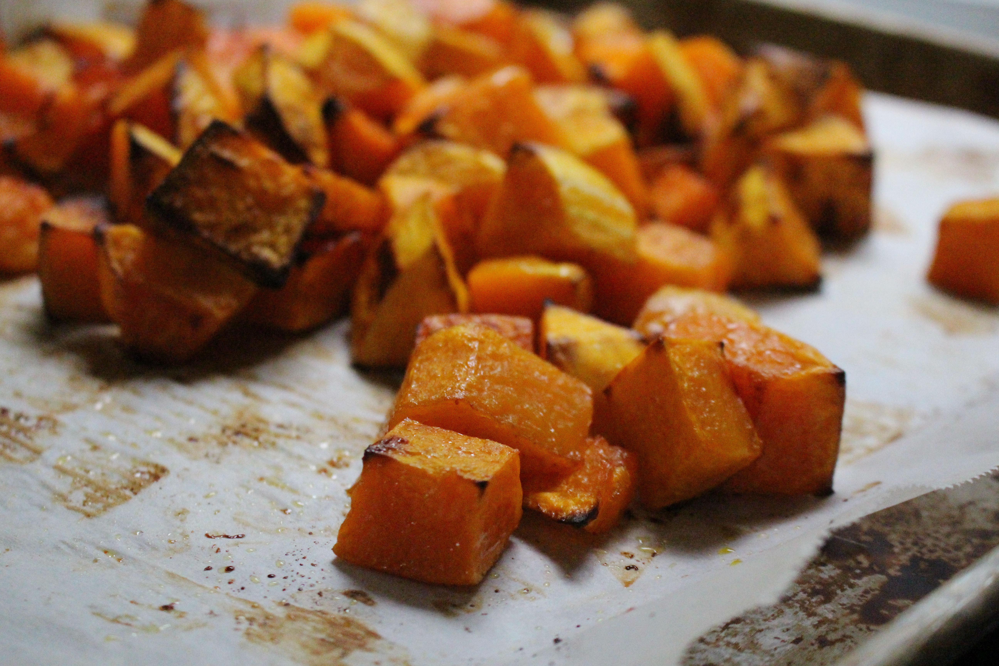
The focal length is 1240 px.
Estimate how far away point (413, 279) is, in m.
0.206
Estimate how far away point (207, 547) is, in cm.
16.8
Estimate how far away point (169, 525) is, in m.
0.171
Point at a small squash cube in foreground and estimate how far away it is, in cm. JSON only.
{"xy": [433, 505], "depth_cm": 16.1}
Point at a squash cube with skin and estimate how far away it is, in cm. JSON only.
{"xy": [497, 397], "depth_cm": 17.4}
